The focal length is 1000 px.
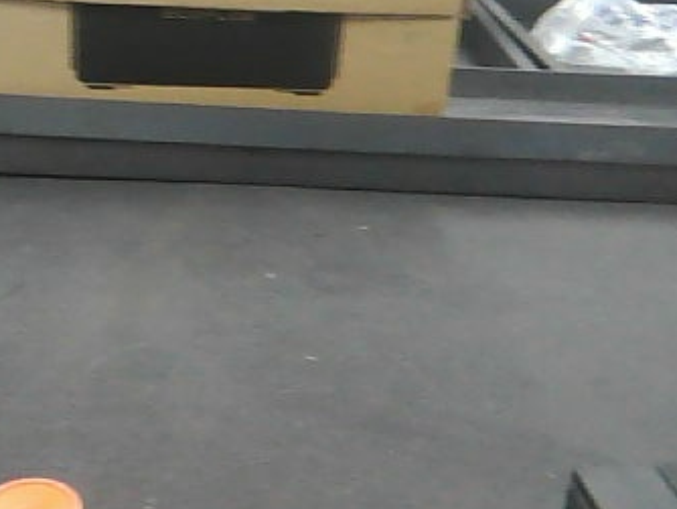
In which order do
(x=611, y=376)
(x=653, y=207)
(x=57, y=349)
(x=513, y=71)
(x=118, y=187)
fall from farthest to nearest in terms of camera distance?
1. (x=513, y=71)
2. (x=653, y=207)
3. (x=118, y=187)
4. (x=611, y=376)
5. (x=57, y=349)

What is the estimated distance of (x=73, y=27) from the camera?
0.853 metres

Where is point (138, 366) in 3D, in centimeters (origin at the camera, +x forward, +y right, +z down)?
(65.4, -13.1, 7.4)

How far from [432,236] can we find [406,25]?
0.193 m

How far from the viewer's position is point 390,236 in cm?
86.2

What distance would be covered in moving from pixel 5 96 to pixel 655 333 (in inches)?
22.01

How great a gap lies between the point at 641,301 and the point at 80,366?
0.437 m

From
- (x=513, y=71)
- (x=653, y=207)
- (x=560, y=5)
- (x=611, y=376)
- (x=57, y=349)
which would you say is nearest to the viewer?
(x=57, y=349)

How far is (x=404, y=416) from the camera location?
64.2 cm

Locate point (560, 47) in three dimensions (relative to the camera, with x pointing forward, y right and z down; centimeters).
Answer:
(165.5, 34.9, -32.9)

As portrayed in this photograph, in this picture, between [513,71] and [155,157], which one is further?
[513,71]

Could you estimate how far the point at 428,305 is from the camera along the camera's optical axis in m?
0.770

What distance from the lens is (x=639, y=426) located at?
2.183ft

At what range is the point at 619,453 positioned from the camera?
0.635m

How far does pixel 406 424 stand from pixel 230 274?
8.12 inches

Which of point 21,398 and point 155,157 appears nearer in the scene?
point 21,398

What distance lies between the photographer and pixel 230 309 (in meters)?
0.730

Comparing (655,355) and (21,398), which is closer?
(21,398)

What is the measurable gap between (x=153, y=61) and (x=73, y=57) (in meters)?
0.070

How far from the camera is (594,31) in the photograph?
1684 millimetres

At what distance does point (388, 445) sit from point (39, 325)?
10.05 inches

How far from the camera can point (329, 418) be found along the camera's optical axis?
0.629m

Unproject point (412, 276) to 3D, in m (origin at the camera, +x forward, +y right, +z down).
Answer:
(0.803, 0.058, 0.018)
